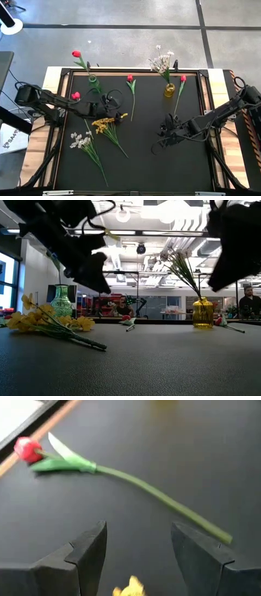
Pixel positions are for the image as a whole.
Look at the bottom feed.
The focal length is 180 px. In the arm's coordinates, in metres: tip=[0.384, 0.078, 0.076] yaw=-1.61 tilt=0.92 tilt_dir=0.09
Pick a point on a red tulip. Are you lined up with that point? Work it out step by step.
Red tulip: pixel (28, 449)
Spot straight below the gripper: (149, 561)
Offset right in the picture ≈ -0.165 m
Offset up in the picture ≈ 0.159 m
Picture right, in the arm's axes = (cos(yaw), sin(yaw)) = (cos(-1.61), sin(-1.61)) = (-0.039, -0.999)
Picture up, in the arm's axes = (-sin(yaw), cos(yaw)) = (0.999, -0.039)
Move = offset right * picture right + offset up * picture up = -0.165 * (-0.039, -0.999) + 0.159 * (0.999, -0.039) = (0.165, 0.159) m
Target = tip + move = (0.384, 0.078) + (0.165, 0.159) = (0.549, 0.237) m
Distance to move = sqrt(0.165^2 + 0.159^2) = 0.229 m
Lined up (within 0.02 m)? 0.229 >= 0.02, so no
